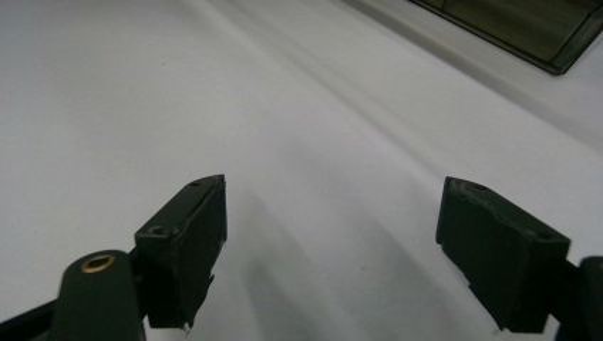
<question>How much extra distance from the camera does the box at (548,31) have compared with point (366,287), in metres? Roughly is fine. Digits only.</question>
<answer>0.05</answer>
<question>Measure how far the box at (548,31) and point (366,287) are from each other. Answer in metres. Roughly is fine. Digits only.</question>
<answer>0.17</answer>
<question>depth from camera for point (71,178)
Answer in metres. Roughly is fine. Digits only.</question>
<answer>0.13</answer>
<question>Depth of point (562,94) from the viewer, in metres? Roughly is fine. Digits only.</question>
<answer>0.16</answer>
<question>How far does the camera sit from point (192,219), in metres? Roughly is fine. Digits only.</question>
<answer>0.06</answer>
